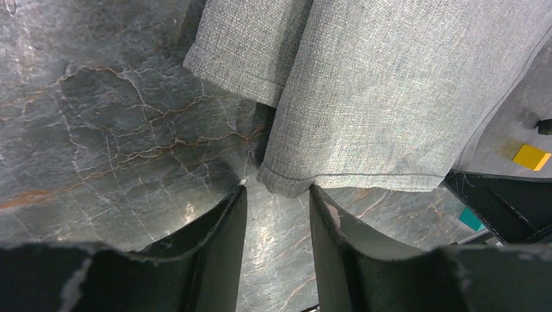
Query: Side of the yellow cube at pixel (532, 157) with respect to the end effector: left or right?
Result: right
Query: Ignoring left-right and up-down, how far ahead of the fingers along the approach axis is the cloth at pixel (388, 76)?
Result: 5.4 cm
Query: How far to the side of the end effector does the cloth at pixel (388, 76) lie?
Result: 6.3 cm right
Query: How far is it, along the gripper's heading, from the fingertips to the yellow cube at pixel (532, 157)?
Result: 14.1 cm
